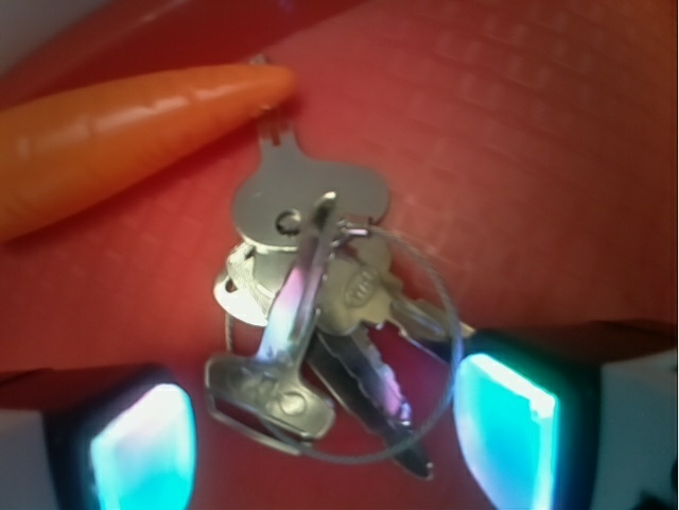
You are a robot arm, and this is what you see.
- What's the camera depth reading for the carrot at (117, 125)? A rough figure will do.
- The depth is 68 millimeters.
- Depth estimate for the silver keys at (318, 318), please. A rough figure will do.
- Its depth is about 74 millimeters.
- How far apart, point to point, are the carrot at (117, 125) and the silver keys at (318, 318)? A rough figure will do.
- Looks like 57 millimeters.
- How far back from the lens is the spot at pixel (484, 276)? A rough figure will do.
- I'd estimate 73 millimeters.
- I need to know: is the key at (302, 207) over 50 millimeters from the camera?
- yes
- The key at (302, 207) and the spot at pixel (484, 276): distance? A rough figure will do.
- Straight line: 41 millimeters.
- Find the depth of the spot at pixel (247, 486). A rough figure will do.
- It's roughly 78 millimeters from the lens.
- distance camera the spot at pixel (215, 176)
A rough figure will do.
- I'd estimate 82 millimeters.
